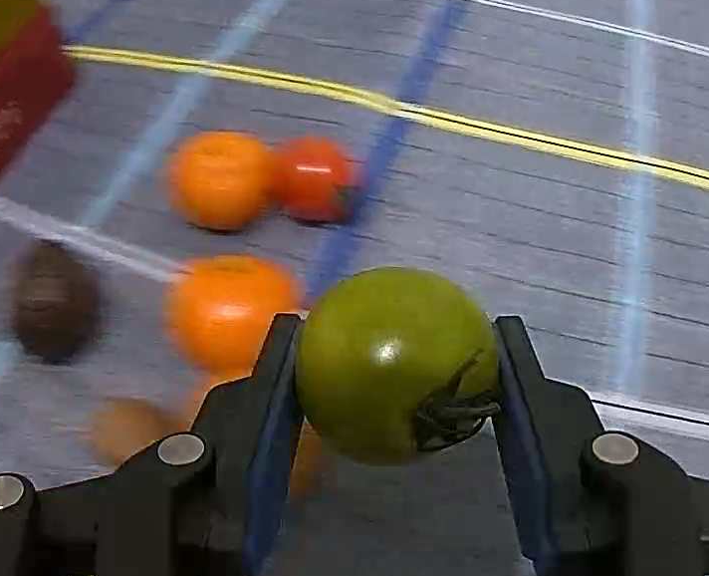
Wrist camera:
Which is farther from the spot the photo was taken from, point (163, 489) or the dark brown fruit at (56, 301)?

The dark brown fruit at (56, 301).

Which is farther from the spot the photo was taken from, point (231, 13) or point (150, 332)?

Point (231, 13).

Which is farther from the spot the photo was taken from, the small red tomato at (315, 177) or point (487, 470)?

The small red tomato at (315, 177).

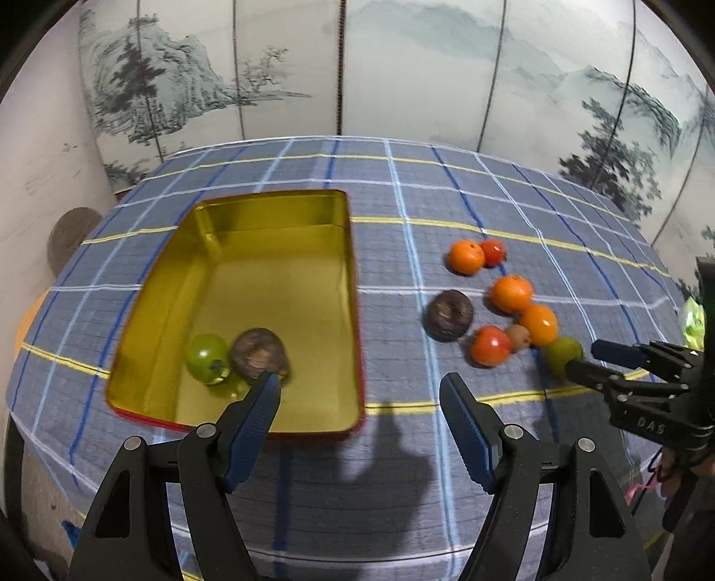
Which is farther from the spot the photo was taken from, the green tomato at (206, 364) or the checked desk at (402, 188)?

The checked desk.

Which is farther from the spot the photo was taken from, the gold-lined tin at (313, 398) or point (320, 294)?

Point (320, 294).

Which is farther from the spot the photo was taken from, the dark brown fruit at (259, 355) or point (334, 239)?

Point (334, 239).

